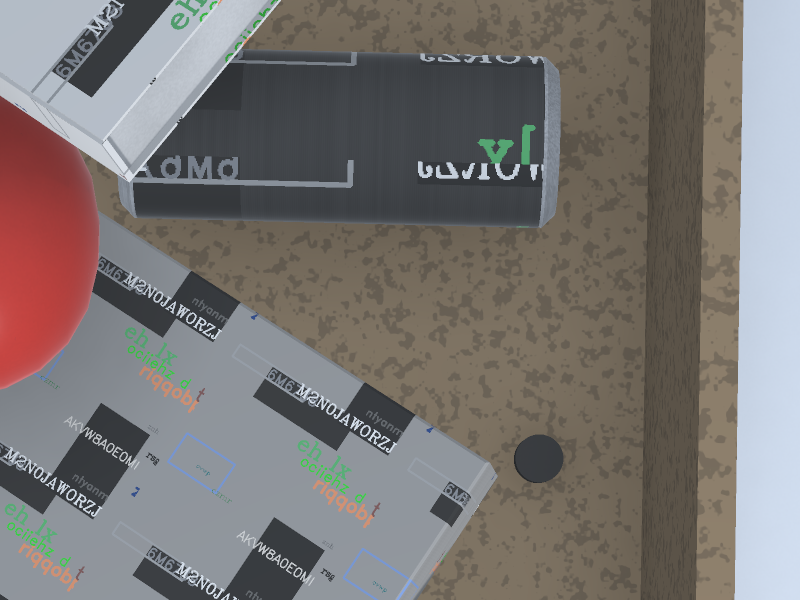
Operator: Estimate the camera's range to point (392, 384).
Options: 193.6 cm | 134.4 cm | 93.3 cm
Robot: 93.3 cm
Operator: I'd like the distance from the camera to the can located at (363, 142).
Options: 88.6 cm | 49.9 cm
Robot: 88.6 cm
Operator: From where this photo was taken, how far away is the cap located at (538, 458)?
Options: 91.8 cm | 197.1 cm
Robot: 91.8 cm
